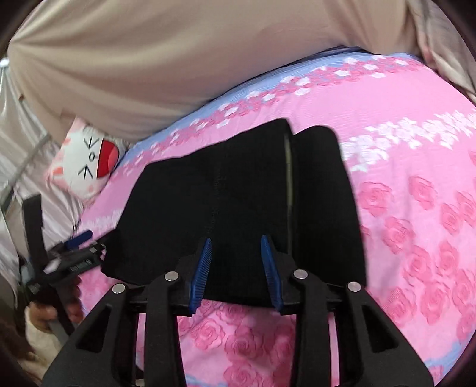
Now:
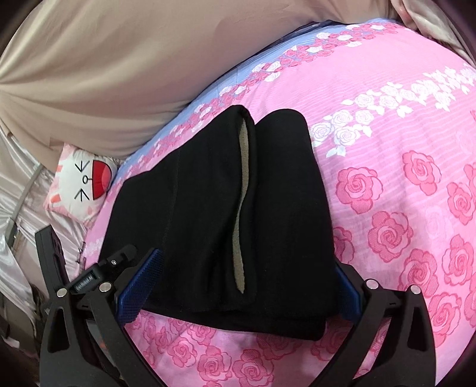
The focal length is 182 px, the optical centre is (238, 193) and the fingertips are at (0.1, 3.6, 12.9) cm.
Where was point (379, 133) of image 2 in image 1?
[394, 158]
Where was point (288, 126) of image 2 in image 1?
[325, 143]
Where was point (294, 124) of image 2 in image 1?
[330, 142]
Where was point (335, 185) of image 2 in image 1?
[357, 193]
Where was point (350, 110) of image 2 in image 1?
[372, 136]
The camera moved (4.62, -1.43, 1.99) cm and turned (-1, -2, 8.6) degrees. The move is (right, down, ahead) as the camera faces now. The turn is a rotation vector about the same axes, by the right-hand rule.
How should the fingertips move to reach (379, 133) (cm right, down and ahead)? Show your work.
Match in image 1: (394, 158)
Lens distortion: too large to triangulate
Depth ≈ 11.7 cm
Right of the camera ≈ 12.4 cm
Down from the camera ≈ -5.2 cm
Offset = (right, down, depth) - fingertips = (12.4, -5.2, 11.7) - (0.1, 3.6, 12.9) = (12.3, -8.8, -1.2) cm
Would closing now pinch that exact spot? no
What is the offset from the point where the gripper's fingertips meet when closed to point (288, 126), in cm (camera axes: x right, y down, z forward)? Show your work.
Match in image 1: (325, 143)
Lens distortion: too large to triangulate
Depth ≈ 15.4 cm
Right of the camera ≈ 4.6 cm
Down from the camera ≈ -6.0 cm
Offset = (right, down, depth) - fingertips = (4.6, -6.0, 15.4) - (0.1, 3.6, 12.9) = (4.5, -9.6, 2.5) cm
Would closing now pinch that exact spot? no
